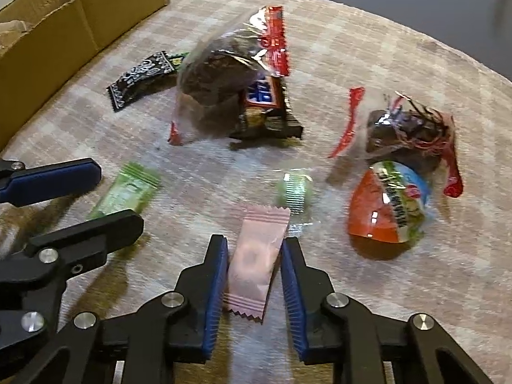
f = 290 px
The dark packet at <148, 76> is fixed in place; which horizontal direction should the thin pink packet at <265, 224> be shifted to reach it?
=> left
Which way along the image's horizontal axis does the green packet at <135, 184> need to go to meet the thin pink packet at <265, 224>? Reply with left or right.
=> right
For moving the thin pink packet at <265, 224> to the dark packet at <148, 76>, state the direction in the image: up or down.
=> up
